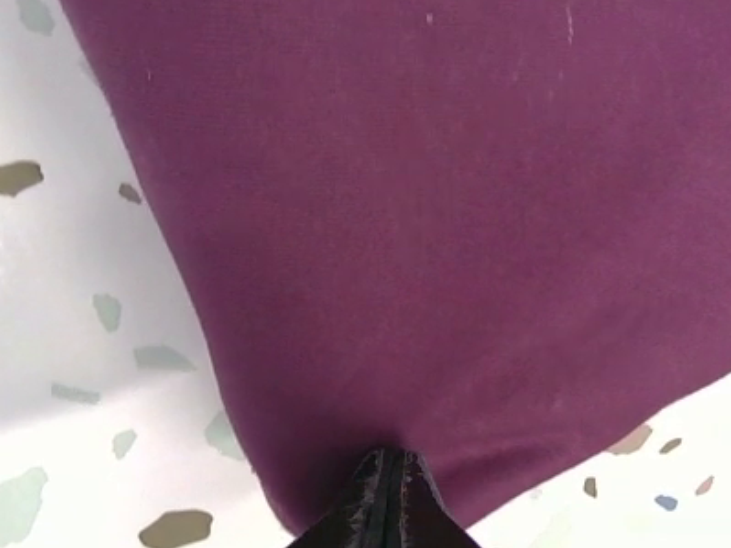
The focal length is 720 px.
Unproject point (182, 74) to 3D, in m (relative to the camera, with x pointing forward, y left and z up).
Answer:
(0.118, 0.028, 0.031)

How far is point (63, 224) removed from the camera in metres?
0.15

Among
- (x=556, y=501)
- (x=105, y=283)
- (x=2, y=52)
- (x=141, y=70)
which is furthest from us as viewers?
(x=556, y=501)

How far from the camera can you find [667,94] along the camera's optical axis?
0.14 metres

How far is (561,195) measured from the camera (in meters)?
0.15

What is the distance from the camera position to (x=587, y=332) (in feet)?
0.51

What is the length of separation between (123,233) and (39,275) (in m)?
0.02

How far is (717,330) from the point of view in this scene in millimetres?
160

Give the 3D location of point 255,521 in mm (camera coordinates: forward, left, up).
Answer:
(203, 31, -71)

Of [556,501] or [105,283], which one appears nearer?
[105,283]

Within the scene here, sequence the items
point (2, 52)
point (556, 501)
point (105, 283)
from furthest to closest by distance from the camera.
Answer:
1. point (556, 501)
2. point (105, 283)
3. point (2, 52)

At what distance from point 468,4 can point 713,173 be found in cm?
6.9

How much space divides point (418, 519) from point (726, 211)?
0.10m

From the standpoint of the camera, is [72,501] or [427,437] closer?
[427,437]

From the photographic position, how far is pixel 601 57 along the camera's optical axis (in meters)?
0.14

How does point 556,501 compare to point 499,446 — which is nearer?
point 499,446

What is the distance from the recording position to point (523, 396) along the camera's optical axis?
0.16 meters

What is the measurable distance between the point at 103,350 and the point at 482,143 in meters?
0.10

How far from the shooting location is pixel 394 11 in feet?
0.40

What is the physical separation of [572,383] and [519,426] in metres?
0.02

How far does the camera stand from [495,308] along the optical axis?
15.1 cm

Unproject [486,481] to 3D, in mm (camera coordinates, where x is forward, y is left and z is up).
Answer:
(166, -29, -50)

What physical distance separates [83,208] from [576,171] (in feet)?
0.33
